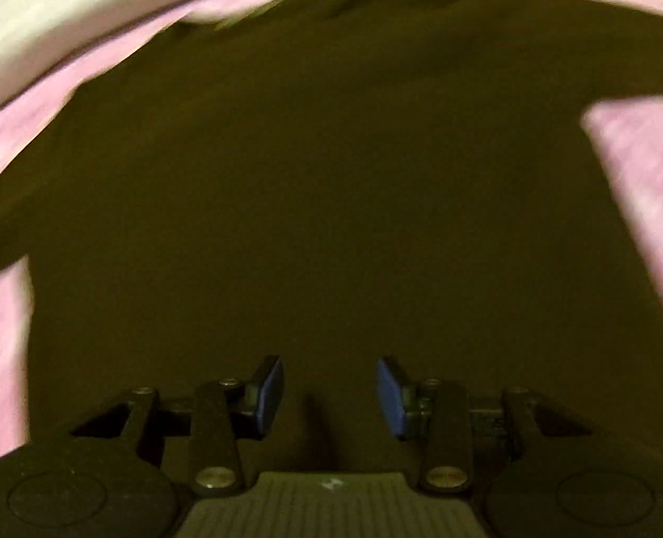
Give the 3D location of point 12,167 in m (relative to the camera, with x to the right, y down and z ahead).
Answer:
(-0.384, -0.127, 0.345)

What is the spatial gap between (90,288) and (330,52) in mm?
271

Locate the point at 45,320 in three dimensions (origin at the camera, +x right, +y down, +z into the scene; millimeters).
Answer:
(-231, 38, 254)

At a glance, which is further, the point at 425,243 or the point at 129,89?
the point at 129,89

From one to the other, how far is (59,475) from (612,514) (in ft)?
0.32

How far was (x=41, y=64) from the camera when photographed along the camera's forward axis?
0.38m

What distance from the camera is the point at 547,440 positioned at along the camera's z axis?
6.7 cm

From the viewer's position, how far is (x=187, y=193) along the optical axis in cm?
26.9

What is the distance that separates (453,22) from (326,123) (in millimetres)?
161

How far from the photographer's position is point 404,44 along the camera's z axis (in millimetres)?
288

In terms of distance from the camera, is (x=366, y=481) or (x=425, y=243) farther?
(x=425, y=243)

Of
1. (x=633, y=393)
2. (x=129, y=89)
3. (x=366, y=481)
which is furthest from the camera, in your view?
(x=129, y=89)

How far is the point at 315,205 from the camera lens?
244mm

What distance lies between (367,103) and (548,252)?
0.16 metres

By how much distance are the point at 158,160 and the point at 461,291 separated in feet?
0.82

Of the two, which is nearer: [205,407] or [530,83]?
[205,407]

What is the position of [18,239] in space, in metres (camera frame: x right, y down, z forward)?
(-0.309, -0.033, 0.297)

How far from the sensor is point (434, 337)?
7.87 inches

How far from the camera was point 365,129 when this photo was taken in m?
0.26

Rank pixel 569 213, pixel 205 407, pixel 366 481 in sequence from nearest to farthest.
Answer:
pixel 366 481 → pixel 205 407 → pixel 569 213

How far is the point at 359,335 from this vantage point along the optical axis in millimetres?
208

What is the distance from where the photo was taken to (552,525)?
0.145ft

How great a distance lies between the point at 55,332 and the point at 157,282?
0.11 metres
